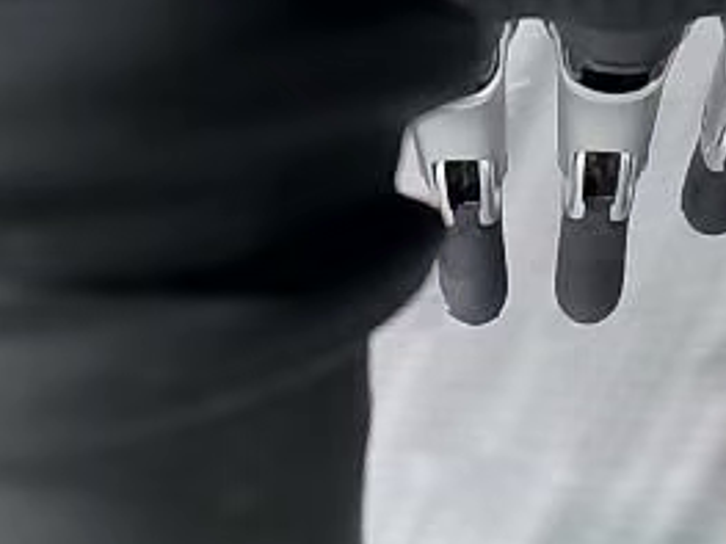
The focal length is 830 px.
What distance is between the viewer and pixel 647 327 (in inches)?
23.02

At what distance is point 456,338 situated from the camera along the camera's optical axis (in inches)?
26.85

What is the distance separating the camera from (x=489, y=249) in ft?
0.51

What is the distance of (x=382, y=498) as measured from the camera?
0.69 meters

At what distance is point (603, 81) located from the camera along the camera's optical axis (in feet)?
0.42

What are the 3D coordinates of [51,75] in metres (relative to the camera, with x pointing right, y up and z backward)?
(-0.015, 0.010, -0.048)

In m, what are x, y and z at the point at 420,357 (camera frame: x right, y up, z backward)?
(0.049, -0.072, -0.700)

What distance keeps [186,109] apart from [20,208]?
0.41 inches

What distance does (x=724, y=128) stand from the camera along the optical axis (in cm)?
13.9

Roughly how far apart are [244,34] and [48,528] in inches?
1.29

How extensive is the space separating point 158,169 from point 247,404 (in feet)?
0.05

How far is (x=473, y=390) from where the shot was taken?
66.1 centimetres

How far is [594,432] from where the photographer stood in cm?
59.0

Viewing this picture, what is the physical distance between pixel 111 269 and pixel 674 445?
563 millimetres

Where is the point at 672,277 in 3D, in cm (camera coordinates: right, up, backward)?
(22.4, -0.3, -58.2)

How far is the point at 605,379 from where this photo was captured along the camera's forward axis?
1.950ft
